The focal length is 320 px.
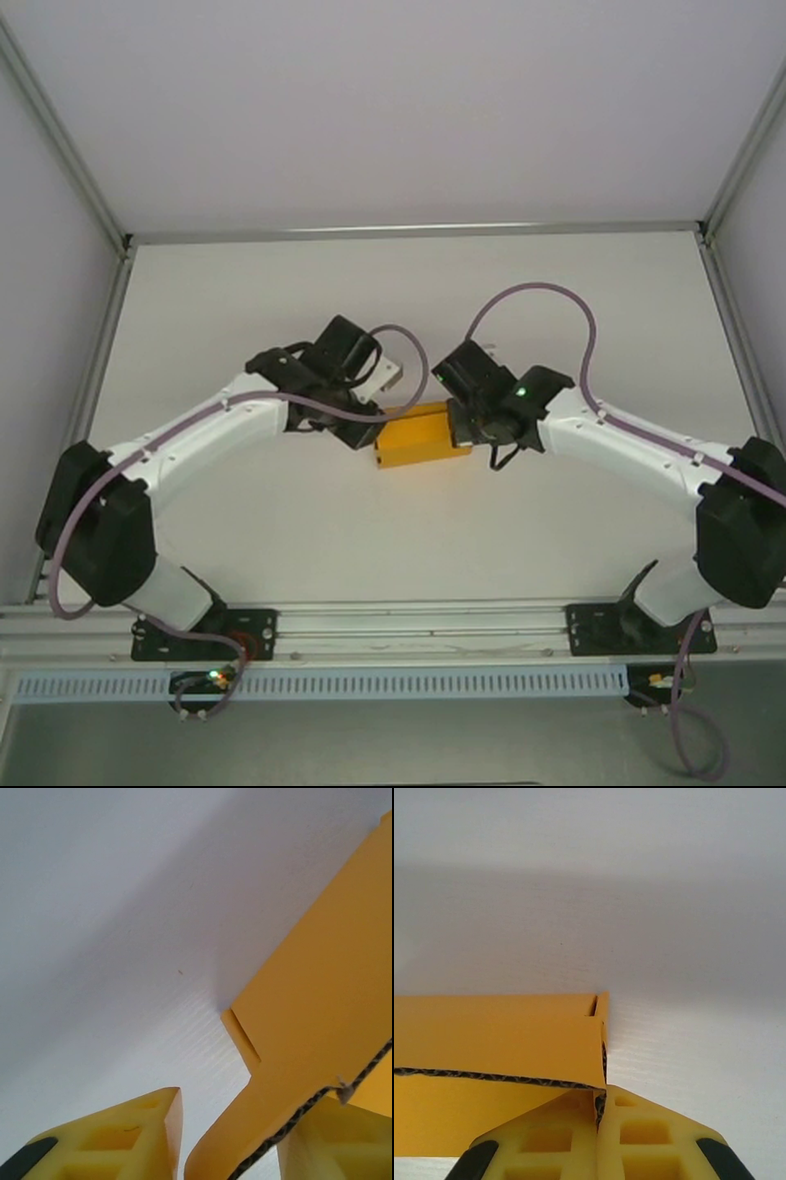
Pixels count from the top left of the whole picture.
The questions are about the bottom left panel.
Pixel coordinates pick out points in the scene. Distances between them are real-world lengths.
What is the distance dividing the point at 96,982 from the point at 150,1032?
0.149 ft

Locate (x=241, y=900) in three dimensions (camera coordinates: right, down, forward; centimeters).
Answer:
(2.8, -5.0, 19.3)

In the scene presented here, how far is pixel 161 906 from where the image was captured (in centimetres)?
19.6

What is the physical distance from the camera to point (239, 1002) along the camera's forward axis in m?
0.19

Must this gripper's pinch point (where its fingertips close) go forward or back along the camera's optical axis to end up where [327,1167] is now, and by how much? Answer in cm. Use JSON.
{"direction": "back", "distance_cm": 4.0}

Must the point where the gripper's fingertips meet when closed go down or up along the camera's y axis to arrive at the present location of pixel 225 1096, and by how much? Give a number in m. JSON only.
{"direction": "down", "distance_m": 0.036}

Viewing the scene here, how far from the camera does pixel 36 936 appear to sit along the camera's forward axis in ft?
0.66

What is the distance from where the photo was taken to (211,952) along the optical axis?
0.20 metres

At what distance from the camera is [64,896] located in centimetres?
20.0

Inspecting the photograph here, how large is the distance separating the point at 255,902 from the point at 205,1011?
7.3 cm

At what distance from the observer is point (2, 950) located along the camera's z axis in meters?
0.20

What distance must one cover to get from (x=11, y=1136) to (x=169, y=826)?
0.22 meters

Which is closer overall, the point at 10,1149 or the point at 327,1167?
the point at 327,1167

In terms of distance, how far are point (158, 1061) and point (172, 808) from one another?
0.508ft

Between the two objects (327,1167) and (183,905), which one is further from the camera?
(183,905)

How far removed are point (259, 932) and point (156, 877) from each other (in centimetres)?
7.1

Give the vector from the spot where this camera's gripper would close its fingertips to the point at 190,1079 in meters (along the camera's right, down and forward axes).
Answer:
(-0.011, 0.025, 0.108)

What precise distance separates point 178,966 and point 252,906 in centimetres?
5.8

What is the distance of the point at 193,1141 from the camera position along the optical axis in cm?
20.2

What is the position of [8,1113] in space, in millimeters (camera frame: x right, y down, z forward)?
(-118, 82, 208)

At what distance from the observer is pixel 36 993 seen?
204mm

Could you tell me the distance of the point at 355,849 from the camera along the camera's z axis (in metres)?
0.19

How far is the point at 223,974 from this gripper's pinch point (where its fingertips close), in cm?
11.1

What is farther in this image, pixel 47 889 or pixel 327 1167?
pixel 47 889

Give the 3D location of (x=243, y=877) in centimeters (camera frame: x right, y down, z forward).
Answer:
(2.9, -6.5, 19.2)
